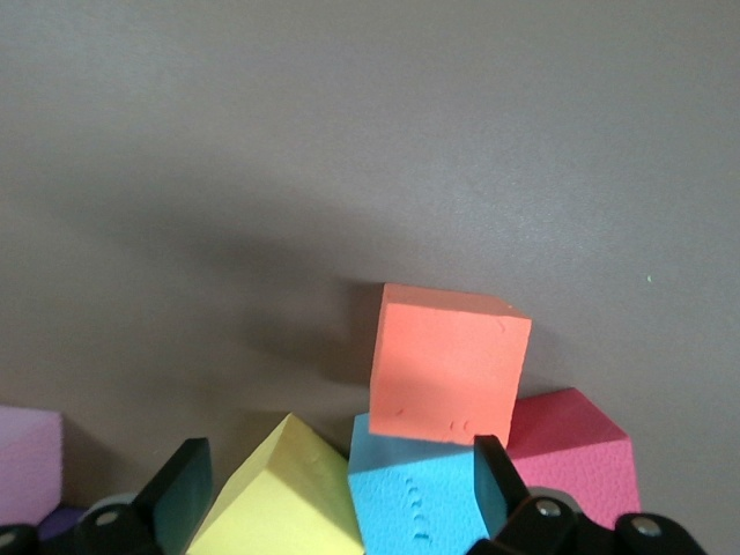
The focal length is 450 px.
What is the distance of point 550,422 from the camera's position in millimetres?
217

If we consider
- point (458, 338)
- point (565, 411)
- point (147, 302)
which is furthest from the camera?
point (147, 302)

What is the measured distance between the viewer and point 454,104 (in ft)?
0.746

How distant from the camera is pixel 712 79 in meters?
0.222

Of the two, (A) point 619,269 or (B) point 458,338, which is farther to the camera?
(A) point 619,269

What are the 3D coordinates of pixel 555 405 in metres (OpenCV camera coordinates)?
(0.096, 0.066, 0.234)

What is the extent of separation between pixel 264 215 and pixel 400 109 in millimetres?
90

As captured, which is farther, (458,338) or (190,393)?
(190,393)

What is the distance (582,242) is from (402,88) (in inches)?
4.86

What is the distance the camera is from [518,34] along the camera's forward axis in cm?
22.1

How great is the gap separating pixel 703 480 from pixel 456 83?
262 mm

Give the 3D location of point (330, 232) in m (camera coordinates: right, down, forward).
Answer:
(-0.023, -0.025, 0.239)

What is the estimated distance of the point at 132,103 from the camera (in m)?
0.231

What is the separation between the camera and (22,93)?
231 millimetres

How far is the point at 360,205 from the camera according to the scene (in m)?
0.236

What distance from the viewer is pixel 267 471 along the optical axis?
0.658 ft

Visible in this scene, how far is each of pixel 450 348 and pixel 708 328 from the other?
16.2cm
